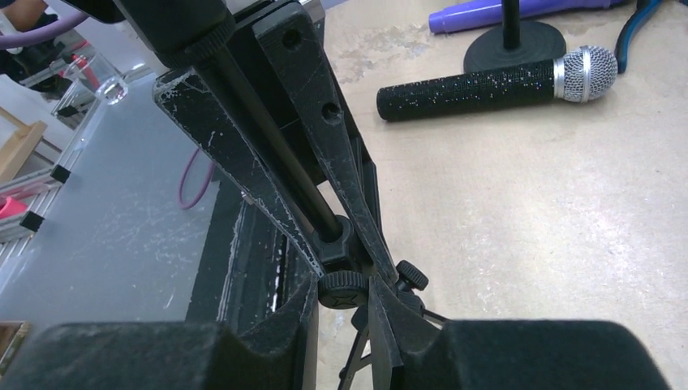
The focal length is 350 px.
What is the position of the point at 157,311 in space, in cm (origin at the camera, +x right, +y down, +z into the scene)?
(-22.2, 12.9, 40.3)

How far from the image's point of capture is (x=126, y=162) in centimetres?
63.0

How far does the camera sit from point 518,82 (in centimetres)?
34.8

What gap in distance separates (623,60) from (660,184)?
13.9 cm

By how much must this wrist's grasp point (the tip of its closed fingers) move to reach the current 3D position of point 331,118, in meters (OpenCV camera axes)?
(-0.006, -0.071, 0.007)

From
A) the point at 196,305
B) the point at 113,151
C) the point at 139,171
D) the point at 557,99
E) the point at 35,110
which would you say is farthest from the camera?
the point at 35,110

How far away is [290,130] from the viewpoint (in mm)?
157

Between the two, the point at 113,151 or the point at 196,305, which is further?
the point at 113,151

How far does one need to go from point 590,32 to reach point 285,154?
43.9 centimetres

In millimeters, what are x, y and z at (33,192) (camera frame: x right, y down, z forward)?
(-641, -13, 704)

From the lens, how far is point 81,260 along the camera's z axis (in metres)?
0.52

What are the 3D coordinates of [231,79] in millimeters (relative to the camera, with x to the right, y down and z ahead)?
(-31, -31, 92)

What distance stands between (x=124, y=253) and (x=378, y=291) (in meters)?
0.49

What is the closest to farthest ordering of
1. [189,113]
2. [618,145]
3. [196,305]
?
[189,113] < [618,145] < [196,305]

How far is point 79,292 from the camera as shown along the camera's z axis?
1.577 ft

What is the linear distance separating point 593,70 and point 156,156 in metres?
0.62

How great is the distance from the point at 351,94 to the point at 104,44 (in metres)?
0.68

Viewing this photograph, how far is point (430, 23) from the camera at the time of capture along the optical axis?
0.48 metres

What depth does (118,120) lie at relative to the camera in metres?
0.74

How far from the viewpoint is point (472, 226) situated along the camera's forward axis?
12.67 inches

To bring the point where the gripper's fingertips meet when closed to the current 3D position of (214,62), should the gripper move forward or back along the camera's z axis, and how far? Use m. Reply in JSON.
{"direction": "back", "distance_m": 0.059}

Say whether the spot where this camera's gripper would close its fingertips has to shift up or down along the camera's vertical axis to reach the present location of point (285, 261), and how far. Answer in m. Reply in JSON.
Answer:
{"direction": "down", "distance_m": 0.031}

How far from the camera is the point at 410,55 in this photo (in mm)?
493

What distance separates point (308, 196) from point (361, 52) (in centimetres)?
47.8

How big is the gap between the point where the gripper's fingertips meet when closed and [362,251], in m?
0.02

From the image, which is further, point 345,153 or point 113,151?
point 113,151
